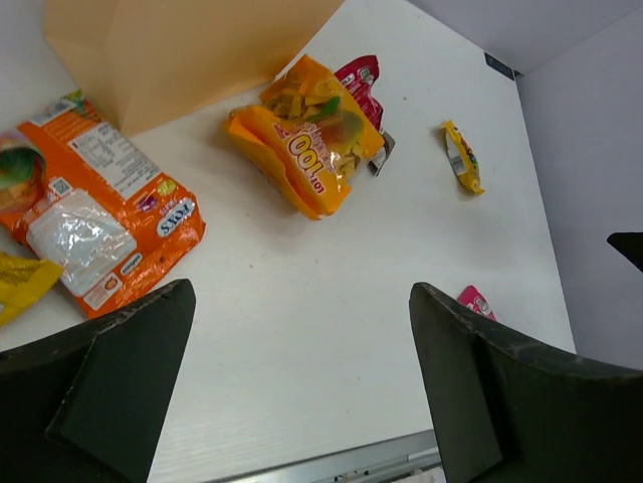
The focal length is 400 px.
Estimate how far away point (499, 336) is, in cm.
8.9
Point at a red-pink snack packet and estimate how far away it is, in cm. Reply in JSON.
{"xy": [469, 294], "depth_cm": 58.3}
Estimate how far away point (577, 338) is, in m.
0.788
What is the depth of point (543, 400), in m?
0.062
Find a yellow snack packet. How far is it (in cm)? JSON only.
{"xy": [308, 138], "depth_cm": 37.3}
